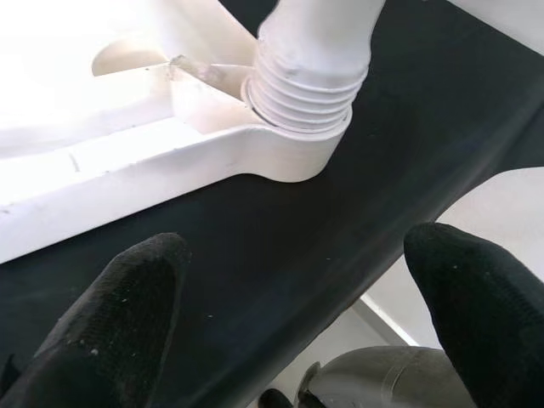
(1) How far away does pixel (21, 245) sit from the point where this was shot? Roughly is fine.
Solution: 17 centimetres.
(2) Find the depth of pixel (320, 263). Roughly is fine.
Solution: 21 centimetres.
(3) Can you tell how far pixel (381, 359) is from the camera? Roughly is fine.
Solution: 36 centimetres.
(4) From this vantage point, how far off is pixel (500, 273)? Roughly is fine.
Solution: 7 centimetres.
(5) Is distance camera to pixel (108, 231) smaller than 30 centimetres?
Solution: Yes.
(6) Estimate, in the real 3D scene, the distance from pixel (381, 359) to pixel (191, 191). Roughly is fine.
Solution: 28 centimetres.
